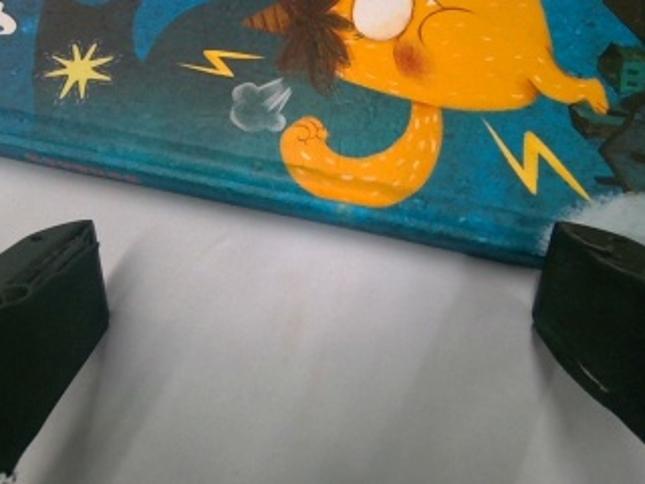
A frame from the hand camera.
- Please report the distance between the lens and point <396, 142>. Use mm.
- around 96 mm
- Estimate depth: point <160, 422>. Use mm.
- around 88 mm
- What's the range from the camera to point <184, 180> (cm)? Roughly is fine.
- around 10 cm
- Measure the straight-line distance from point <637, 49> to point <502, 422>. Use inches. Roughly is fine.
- around 4 in
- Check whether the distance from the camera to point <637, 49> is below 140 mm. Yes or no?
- yes
